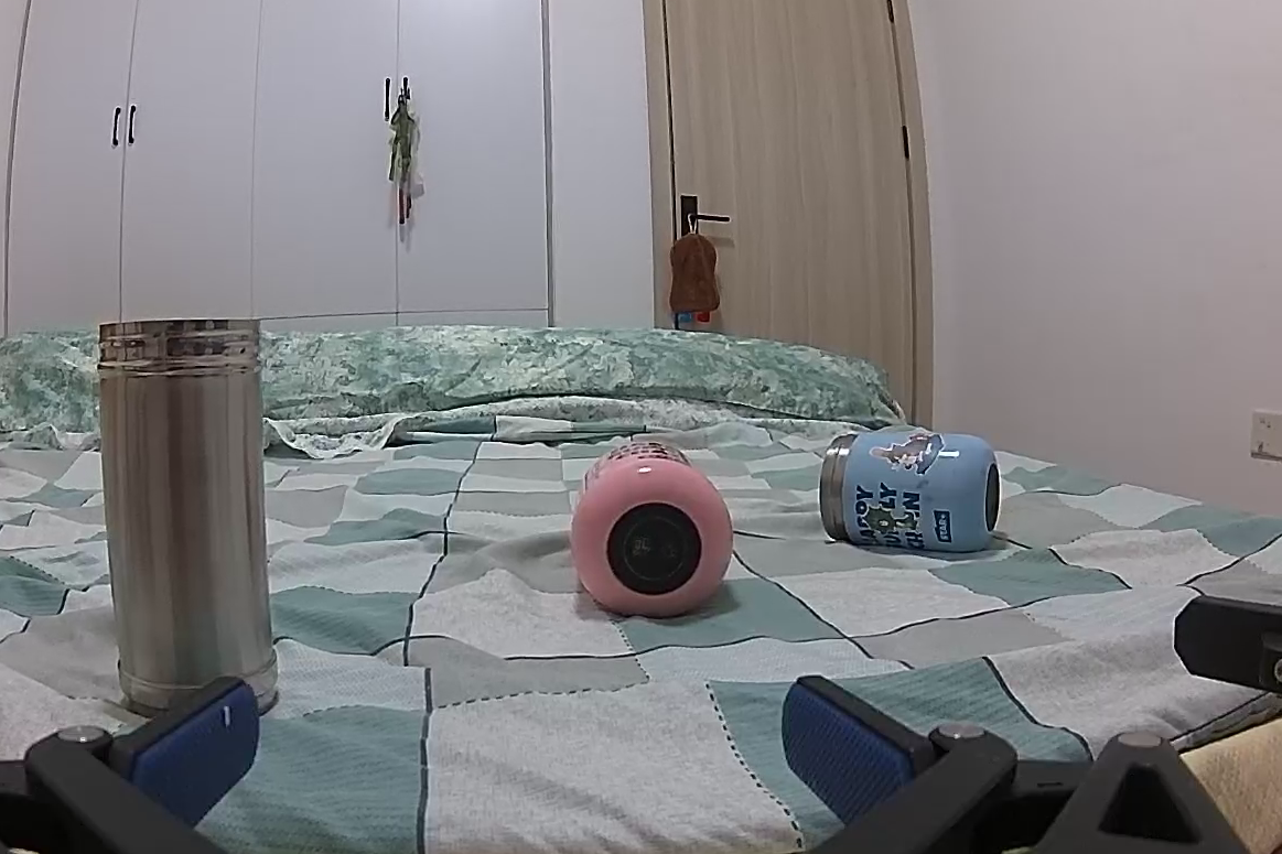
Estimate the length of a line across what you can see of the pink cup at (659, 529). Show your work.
Physical size ≈ 7.9 cm
Opposite edges: (572, 524), (732, 535)
Apparent size = sqrt((732 - 572)^2 + (535 - 524)^2) = 160 px
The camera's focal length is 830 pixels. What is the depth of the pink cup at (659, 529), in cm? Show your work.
Depth = focal length * physical size / apparent size = 830 * 7.9 / 160 = 41.0 cm
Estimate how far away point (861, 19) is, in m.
2.237
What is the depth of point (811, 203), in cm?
231.4
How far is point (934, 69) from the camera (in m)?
2.208
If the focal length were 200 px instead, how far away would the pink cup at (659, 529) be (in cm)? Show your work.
Depth = focal length * physical size / apparent size = 200 * 7.9 / 160 = 9.9 cm
